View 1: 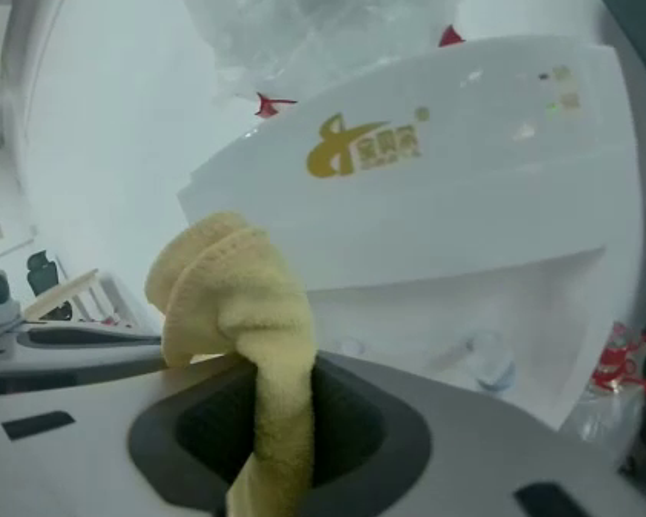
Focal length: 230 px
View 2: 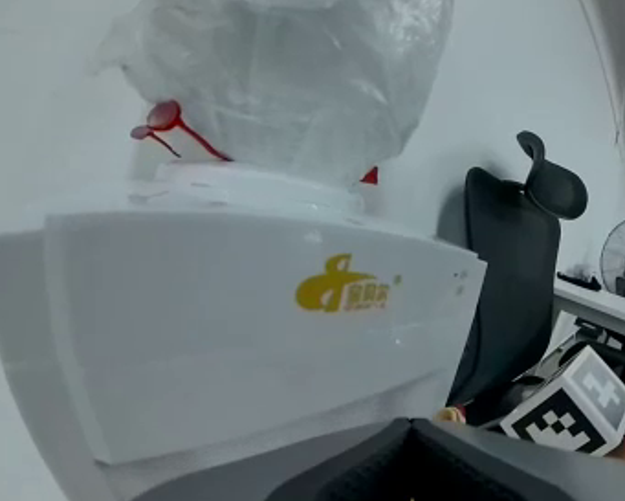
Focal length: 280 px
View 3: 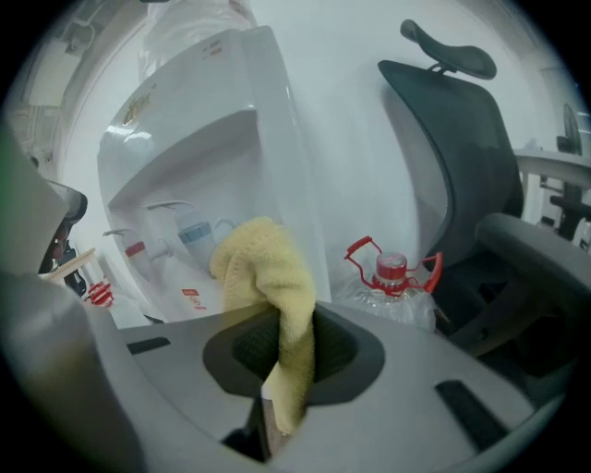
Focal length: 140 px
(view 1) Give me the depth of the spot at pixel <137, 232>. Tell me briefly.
Maybe 65.5cm.
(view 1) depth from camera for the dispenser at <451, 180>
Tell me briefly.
Estimated at 9.1cm.
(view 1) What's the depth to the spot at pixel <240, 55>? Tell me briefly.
Roughly 13.5cm from the viewpoint.
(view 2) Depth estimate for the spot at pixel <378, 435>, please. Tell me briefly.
Estimated at 8.1cm.
